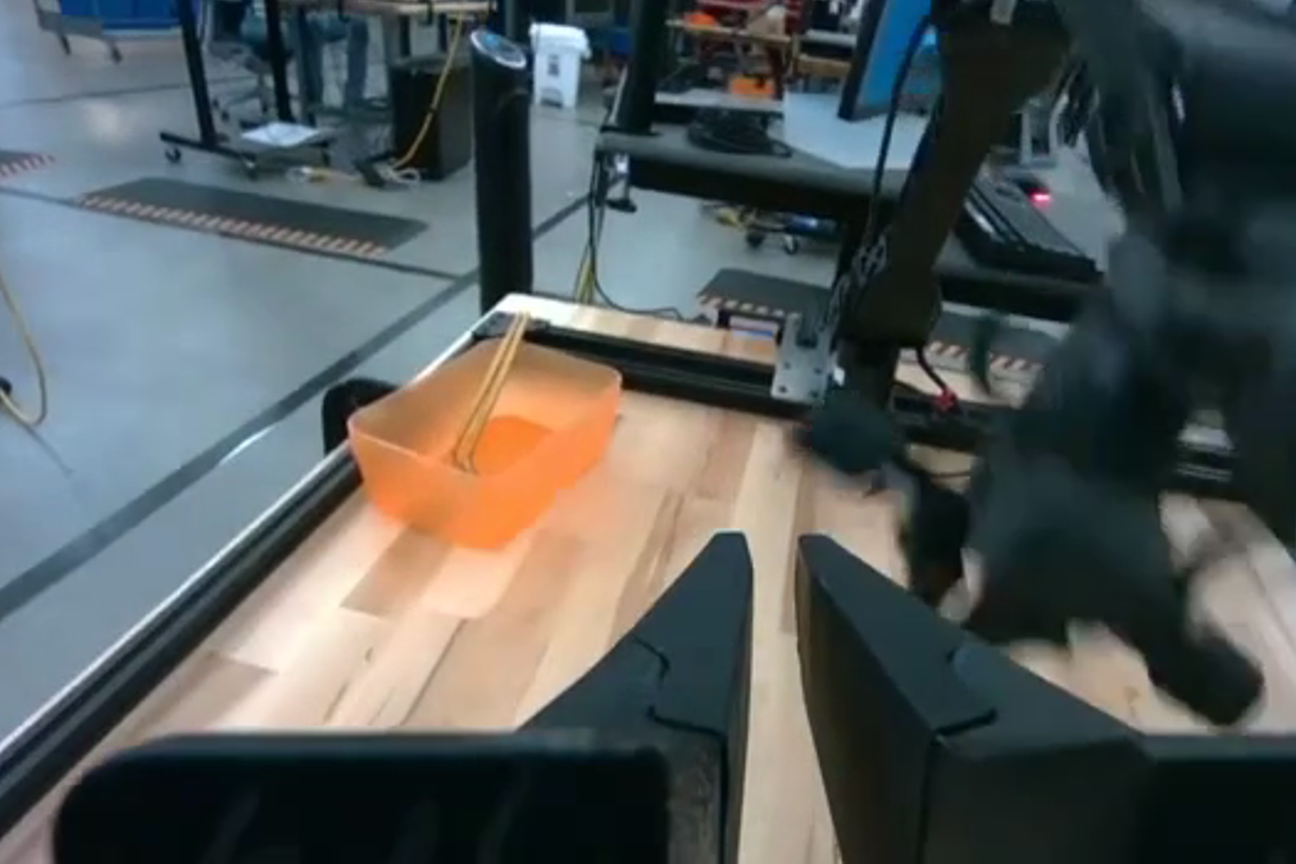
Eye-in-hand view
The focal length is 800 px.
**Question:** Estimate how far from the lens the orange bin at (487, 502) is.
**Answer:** roughly 51.6 cm

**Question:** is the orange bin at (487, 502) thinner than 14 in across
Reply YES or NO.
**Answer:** YES

